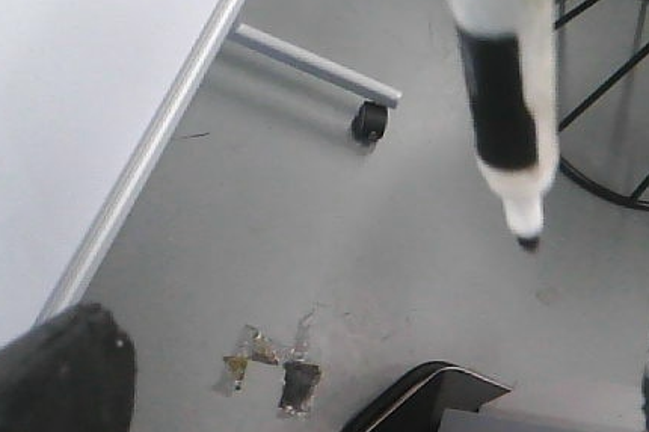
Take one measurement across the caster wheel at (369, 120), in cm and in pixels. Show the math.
Real size ≈ 7.5 cm
Opposite edges: (362, 144), (376, 102)
Apparent size = √((376 - 362)² + (144 - 102)²) = 44 px
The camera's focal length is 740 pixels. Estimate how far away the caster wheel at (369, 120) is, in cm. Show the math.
Depth = focal length · real size / apparent size = 740 · 7.5 / 44 = 126.1 cm
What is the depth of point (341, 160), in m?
1.169
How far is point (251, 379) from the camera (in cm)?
100.4
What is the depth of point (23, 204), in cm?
33.9
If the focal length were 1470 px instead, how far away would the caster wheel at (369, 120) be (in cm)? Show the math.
Depth = focal length · real size / apparent size = 1470 · 7.5 / 44 = 250.6 cm
